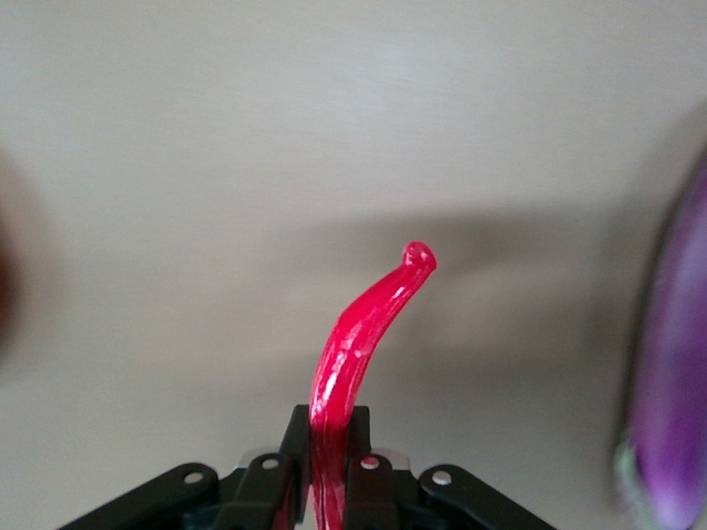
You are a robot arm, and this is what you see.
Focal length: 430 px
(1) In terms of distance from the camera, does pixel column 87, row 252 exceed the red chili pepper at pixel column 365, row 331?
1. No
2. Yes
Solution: 2. Yes
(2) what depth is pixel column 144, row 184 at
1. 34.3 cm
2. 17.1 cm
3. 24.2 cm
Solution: 3. 24.2 cm
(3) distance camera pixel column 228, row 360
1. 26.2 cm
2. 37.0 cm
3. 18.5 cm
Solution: 1. 26.2 cm
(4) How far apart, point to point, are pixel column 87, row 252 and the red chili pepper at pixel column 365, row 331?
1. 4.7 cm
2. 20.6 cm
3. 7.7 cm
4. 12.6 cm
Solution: 2. 20.6 cm
